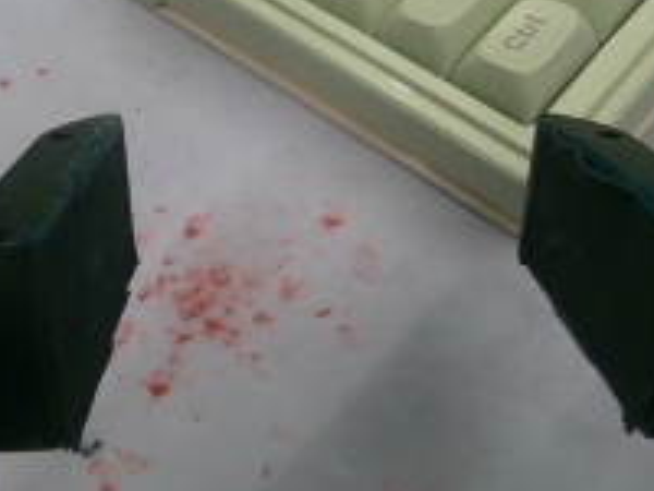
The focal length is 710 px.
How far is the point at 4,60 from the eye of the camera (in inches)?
7.93

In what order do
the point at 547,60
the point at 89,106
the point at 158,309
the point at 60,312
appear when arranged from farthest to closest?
the point at 89,106
the point at 158,309
the point at 547,60
the point at 60,312

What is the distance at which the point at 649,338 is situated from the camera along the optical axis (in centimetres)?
8.4

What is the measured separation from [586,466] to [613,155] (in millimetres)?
59

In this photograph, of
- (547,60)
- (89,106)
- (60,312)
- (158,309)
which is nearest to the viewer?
(60,312)

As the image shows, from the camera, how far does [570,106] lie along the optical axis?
130mm

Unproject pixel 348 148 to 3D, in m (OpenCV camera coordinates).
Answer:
(0.005, -0.022, 0.163)

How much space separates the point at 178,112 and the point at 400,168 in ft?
0.198

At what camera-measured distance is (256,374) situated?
0.470 feet

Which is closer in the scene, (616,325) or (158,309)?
(616,325)

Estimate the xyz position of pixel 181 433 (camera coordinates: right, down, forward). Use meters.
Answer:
(-0.029, 0.037, 0.141)

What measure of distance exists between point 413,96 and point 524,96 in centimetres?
2.1

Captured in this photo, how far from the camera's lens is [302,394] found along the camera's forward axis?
5.49 inches

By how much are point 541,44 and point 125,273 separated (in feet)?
0.274

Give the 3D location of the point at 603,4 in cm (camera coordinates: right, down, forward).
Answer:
(5.1, -4.5, 13.3)

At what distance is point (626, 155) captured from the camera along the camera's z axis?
0.301 feet

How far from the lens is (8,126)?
18.9 cm

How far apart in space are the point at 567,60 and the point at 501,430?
0.068 metres

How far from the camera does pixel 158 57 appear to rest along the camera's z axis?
0.189 meters

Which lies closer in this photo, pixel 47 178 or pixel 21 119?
pixel 47 178

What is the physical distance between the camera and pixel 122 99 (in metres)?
0.185

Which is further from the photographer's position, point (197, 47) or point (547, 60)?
point (197, 47)
